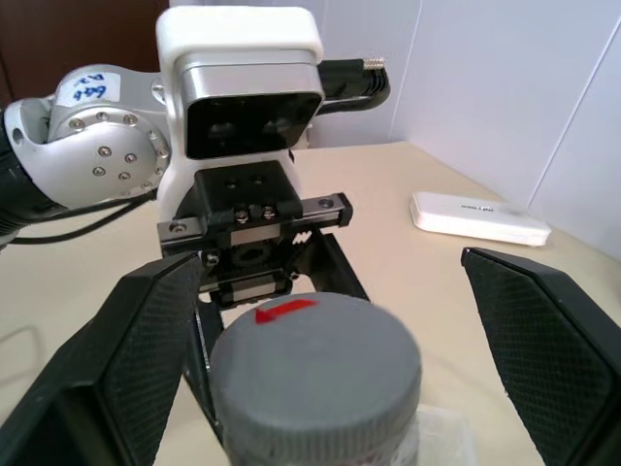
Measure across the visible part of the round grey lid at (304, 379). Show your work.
Real size ~ 4.7 cm
Endpoints: (211, 379), (420, 379)
Size in the image = 420 - 211 = 209 px
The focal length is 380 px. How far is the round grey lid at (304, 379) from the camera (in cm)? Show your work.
Depth = focal length * real size / size in the image = 380 * 4.7 / 209 = 8.5 cm
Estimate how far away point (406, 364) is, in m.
0.085
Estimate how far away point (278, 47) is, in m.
0.109
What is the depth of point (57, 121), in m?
0.184
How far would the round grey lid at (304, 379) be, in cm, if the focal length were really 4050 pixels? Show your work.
Depth = focal length * real size / size in the image = 4050 * 4.7 / 209 = 91.1 cm
